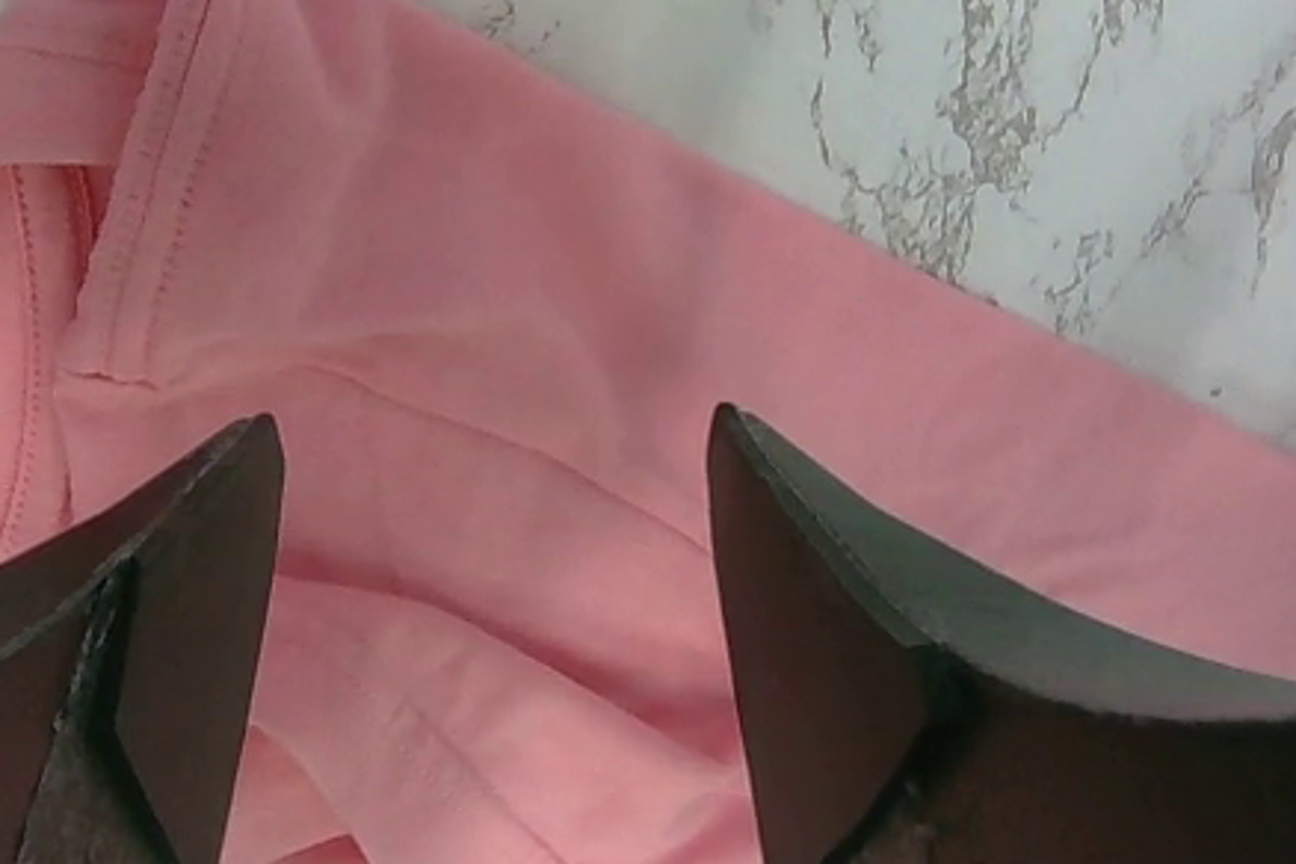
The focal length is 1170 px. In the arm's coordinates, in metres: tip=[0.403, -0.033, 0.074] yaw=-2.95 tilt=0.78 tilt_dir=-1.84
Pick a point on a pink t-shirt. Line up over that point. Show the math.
Pink t-shirt: at (232, 184)
Going straight down, the gripper lands at: (368, 354)
Error right in the picture ≈ -0.024 m
Error up in the picture ≈ 0.031 m
Picture right, in the arm's axes = (cos(yaw), sin(yaw)) = (cos(-2.95), sin(-2.95)) = (-0.982, -0.190)
Picture up, in the arm's axes = (-sin(yaw), cos(yaw)) = (0.190, -0.982)
Move = error right × picture right + error up × picture up = -0.024 × (-0.982, -0.190) + 0.031 × (0.190, -0.982) = (0.029, -0.026) m
New position = tip + move = (0.403, -0.033) + (0.029, -0.026) = (0.432, -0.059) m
Distance to move = √(0.029² + (-0.026)²) = 0.039 m
Lined up to begin with (within 0.02 m)? 0.039 ≥ 0.02, so no
